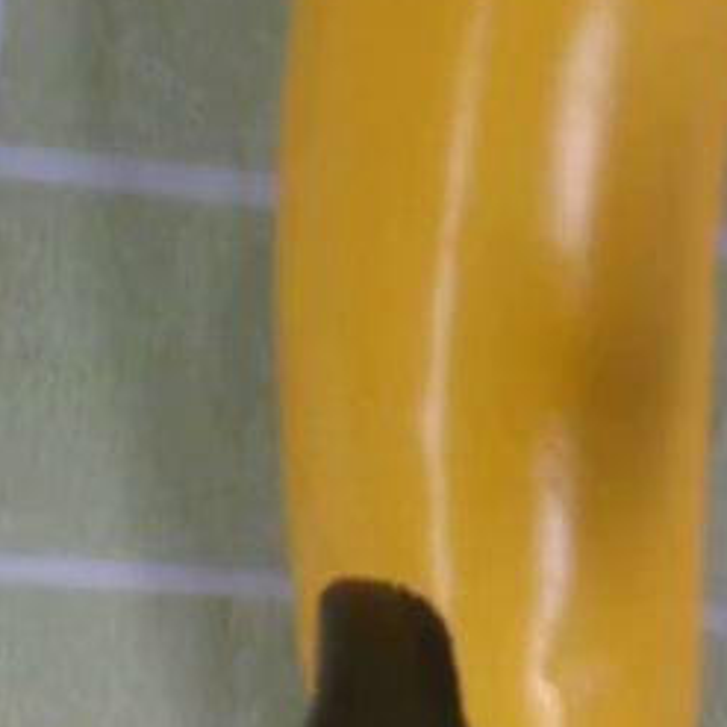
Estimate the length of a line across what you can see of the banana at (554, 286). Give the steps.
True span ≈ 3.8 cm
Opposite edges: (279, 242), (709, 312)
Span in pixels = sqrt((709 - 279)^2 + (312 - 242)^2) = 436 px
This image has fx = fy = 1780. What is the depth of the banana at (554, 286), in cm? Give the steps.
Depth = focal length * true span / span in pixels = 1780 * 3.8 / 436 = 15.5 cm
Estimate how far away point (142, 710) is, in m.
0.191
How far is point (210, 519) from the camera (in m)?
0.187
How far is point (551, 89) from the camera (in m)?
0.142
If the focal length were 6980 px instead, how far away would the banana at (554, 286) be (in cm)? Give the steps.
Depth = focal length * true span / span in pixels = 6980 * 3.8 / 436 = 60.8 cm
